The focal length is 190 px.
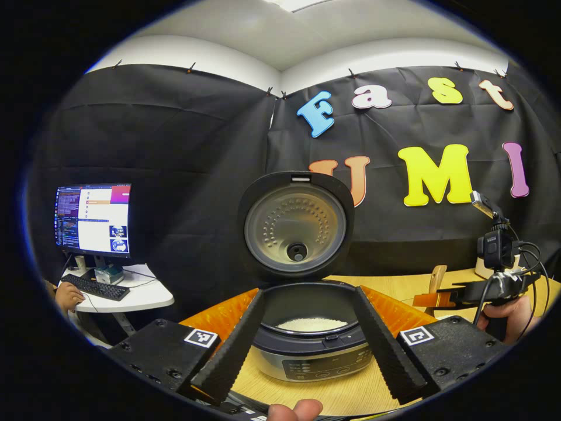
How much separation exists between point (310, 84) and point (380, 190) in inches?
41.61

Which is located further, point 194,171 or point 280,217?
point 194,171

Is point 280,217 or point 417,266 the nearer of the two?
point 280,217

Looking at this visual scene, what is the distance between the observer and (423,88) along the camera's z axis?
20.16 inches

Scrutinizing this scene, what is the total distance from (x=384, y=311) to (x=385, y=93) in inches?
41.70

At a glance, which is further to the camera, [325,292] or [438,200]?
[438,200]

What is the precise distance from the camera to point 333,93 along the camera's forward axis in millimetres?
856

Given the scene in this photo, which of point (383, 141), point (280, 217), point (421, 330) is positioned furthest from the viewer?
point (383, 141)

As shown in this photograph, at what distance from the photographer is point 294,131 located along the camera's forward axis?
3.300 ft

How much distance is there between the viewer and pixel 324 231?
34.2 cm

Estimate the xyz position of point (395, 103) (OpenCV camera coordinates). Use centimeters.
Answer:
(53.0, -60.3, 62.9)

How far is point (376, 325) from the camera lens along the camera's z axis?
0.245 ft

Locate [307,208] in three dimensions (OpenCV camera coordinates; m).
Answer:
(0.047, -0.004, 0.324)

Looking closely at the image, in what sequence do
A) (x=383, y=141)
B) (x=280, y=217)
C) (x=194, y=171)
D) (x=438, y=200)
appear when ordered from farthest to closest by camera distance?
(x=194, y=171)
(x=383, y=141)
(x=438, y=200)
(x=280, y=217)

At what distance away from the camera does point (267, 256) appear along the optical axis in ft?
1.126

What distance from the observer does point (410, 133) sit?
595 millimetres

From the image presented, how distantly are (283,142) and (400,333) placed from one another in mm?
1103

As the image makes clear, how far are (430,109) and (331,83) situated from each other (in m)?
0.632

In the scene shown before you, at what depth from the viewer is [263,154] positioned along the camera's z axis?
1.079 metres

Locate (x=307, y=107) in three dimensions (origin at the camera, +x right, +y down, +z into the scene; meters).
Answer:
(0.134, -0.711, 0.956)

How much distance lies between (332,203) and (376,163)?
22.09 inches

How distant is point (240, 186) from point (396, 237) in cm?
82.2

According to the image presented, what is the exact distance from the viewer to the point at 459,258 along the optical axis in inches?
18.27
